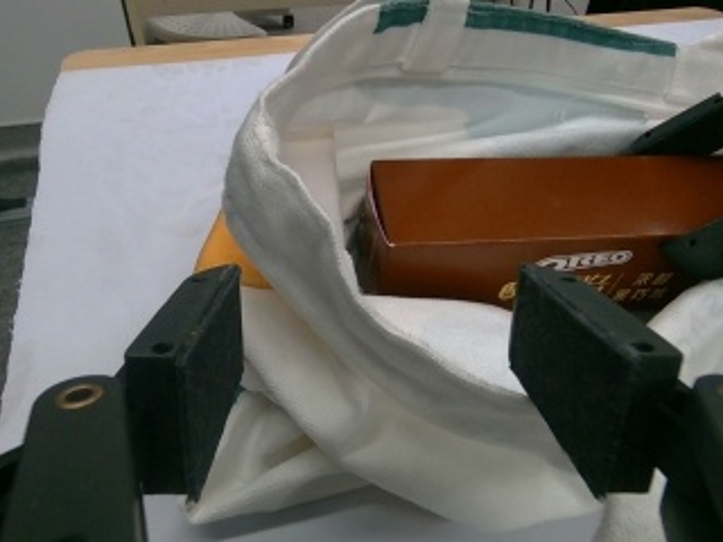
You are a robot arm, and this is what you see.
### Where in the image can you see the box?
(547, 213)

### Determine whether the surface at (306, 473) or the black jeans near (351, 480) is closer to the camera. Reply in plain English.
I can't spot any black jeans.

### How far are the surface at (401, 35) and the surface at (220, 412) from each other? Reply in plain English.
The distance separating the surface at (401, 35) and the surface at (220, 412) is roughly 0.172 m.

